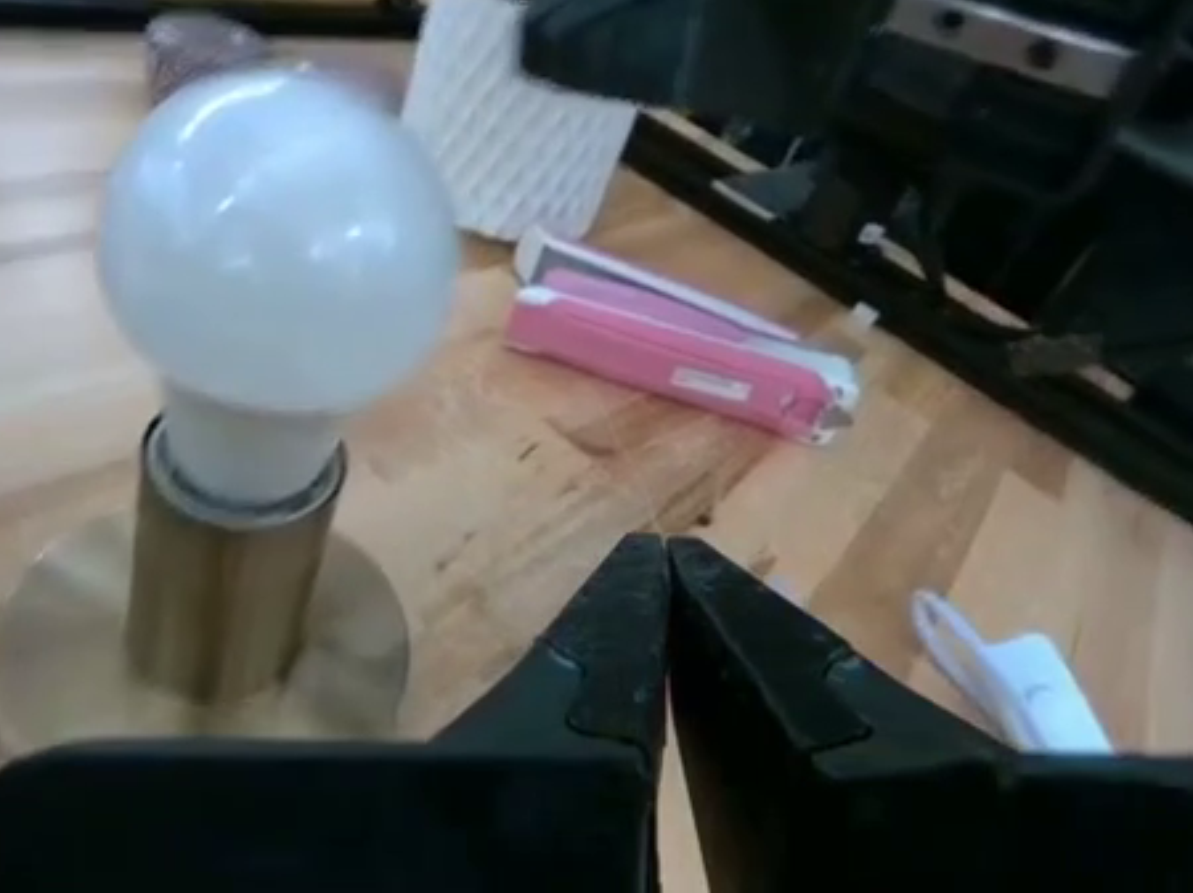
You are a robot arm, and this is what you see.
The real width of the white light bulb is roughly 5.6 centimetres.
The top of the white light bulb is 15.2 centimetres above the table.
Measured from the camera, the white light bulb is 12.6 centimetres away.
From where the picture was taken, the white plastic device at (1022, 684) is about 30.3 centimetres away.
